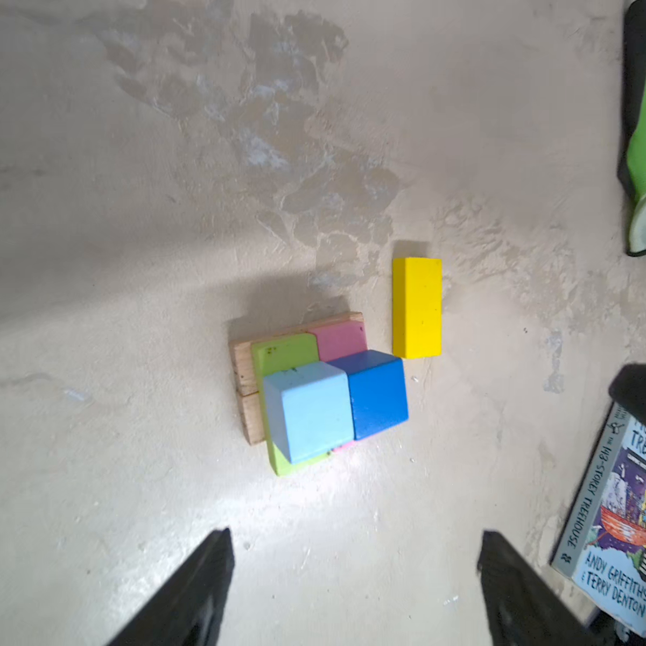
side shift to align with the light-blue cube at pixel 307,391: left by 1.9 cm
gripper move toward the yellow block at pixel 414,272: right by 4.0 cm, up by 0.6 cm and forward by 15.5 cm
the dark-blue cube at pixel 374,371 forward distance from tips along the gripper's axis: 7.4 cm
the light-blue cube at pixel 307,391 z-depth: 14.9 cm
